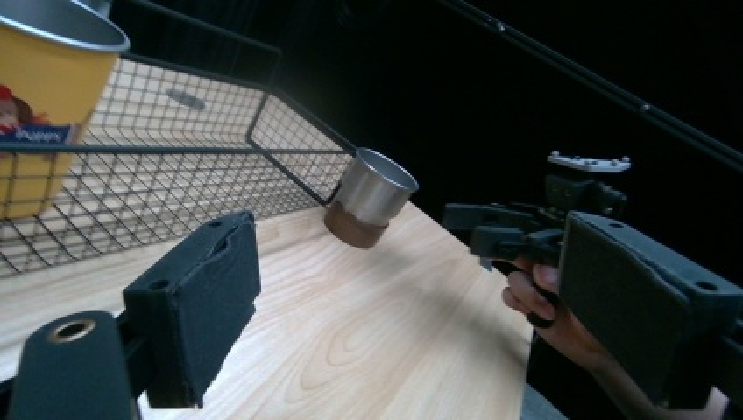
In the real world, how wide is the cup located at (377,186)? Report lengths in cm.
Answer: 6.4 cm or so.
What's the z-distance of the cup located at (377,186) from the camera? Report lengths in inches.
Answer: Maybe 14.8 in.
